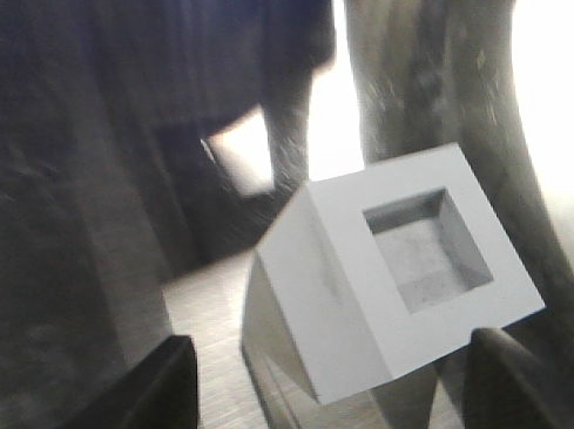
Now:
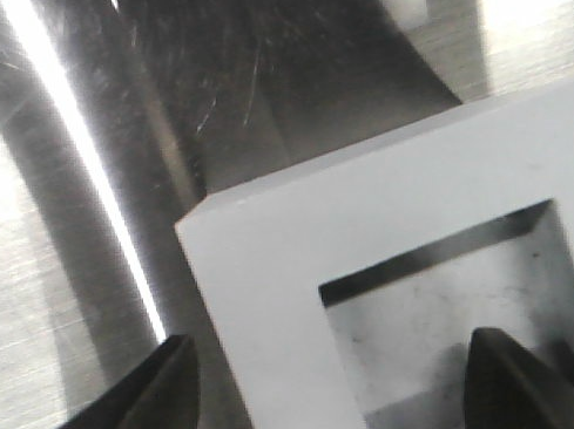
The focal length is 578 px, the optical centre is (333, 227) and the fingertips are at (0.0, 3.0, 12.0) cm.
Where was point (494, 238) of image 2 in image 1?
[423, 217]
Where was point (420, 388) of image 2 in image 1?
[406, 281]
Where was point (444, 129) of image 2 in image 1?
[397, 160]
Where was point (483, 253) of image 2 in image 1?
[419, 223]
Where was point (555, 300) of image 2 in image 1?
[454, 243]
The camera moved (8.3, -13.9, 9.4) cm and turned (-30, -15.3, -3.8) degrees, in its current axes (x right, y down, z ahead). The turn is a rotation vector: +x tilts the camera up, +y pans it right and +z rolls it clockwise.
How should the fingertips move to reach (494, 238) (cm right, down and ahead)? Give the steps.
Match in image 1: (423, 217)
Lens distortion: small
With the camera's turn undone = (423, 217) rotated by (30, 15.3, 3.8) degrees = (640, -125)
Disparity in y = -125 − 238 = -363 px
Pixels from centre = -125 − 227 = -352 px
Depth = (focal length × move down − pixels from centre × move ahead) / disparity = (578 × (-13.9) − (-352) × 9.4) / (-363) = (-8034.2 − (-3308.8)) / (-363) = -4725.4 / (-363) = 13.0 cm
Right of the camera = (x − centre x) × depth / focal length = (494 − 333) × 13.0 / 578 = 3.6 cm
Down from the camera = (y − centre y) × depth / focal length = (238 − 227) × 13.0 / 578 = 0.2 cm
Offset = (right, down, depth) − fingertips = (3.6, 0.2, 13.0) − (0.0, 3.0, 12.0) = (3.6, -2.8, 1.0) cm
Between the fingers? no
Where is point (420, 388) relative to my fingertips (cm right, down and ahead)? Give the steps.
Match in image 1: (406, 281)
Lens distortion: small
With the camera's turn undone = (406, 281) rotated by (30, 15.3, 3.8) degrees = (599, -37)
Disparity in y = -37 − 388 = -425 px
Pixels from centre = -37 − 227 = -264 px
Depth = (focal length × move down − pixels from centre × move ahead) / disparity = (578 × (-13.9) − (-264) × 9.4) / (-425) = (-8034.2 − (-2481.6)) / (-425) = -5552.6 / (-425) = 13.1 cm
Right of the camera = (x − centre x) × depth / focal length = (420 − 333) × 13.1 / 578 = 2.0 cm
Down from the camera = (y − centre y) × depth / focal length = (388 − 227) × 13.1 / 578 = 3.6 cm
Offset = (right, down, depth) − fingertips = (2.0, 3.6, 13.1) − (0.0, 3.0, 12.0) = (2.0, 0.6, 1.1) cm
Between the fingers? maybe
